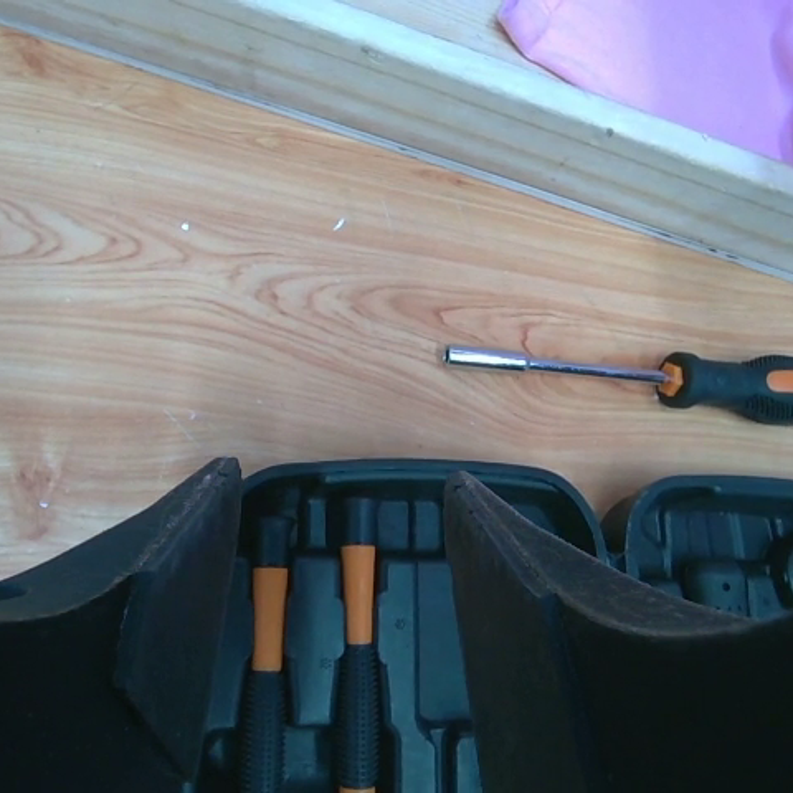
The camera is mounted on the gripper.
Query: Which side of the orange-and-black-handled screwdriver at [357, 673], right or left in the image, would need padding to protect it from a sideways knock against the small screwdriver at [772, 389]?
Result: right
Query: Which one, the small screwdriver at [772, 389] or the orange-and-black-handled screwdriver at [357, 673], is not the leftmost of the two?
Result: the small screwdriver
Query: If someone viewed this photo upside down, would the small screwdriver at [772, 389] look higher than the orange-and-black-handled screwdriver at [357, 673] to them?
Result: no
